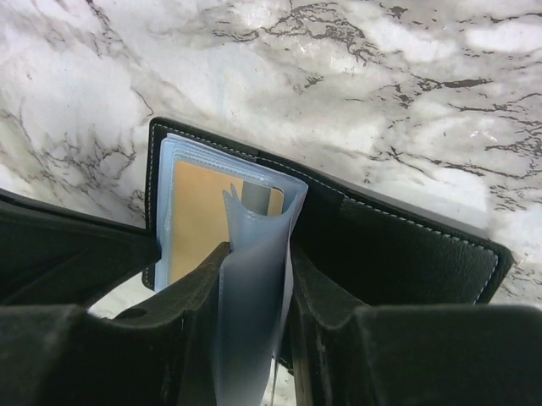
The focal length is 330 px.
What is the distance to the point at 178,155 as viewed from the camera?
15.8 centimetres

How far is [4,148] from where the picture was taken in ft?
0.742

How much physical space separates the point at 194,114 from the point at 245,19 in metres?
0.047

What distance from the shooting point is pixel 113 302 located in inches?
8.94

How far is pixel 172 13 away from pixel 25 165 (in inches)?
6.14

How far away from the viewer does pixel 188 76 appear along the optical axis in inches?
5.91

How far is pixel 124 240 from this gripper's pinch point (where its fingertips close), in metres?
0.069

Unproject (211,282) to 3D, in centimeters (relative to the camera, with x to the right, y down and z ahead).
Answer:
(-1.8, 2.2, 9.5)

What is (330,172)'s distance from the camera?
0.446ft

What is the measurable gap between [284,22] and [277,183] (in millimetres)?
63

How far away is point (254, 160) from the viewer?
14.4cm

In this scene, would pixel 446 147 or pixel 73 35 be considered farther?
pixel 73 35

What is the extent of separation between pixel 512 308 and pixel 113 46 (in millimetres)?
188

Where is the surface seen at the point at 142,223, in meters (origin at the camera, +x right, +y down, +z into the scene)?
(-0.075, 0.011, 0.191)

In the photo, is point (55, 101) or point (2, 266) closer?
point (2, 266)

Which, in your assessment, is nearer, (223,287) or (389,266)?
(223,287)

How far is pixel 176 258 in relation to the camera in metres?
0.177

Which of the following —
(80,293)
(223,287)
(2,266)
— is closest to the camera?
(223,287)

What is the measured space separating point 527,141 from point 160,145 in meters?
0.148

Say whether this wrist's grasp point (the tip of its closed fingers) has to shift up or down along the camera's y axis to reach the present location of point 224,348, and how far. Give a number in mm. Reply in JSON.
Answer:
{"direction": "down", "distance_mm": 27}

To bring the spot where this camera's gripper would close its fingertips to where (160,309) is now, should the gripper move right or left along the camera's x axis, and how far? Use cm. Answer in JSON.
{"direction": "left", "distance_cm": 2.0}

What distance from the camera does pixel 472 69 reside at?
4.19 inches

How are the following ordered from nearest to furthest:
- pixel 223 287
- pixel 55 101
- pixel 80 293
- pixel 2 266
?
pixel 223 287 < pixel 2 266 < pixel 80 293 < pixel 55 101

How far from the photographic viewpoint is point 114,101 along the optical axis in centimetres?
17.2

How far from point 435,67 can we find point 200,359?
113 mm

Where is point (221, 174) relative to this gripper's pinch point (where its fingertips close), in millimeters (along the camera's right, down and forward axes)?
(-17, -33, 1)

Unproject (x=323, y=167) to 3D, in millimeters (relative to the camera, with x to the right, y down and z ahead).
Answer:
(21, -15, 137)
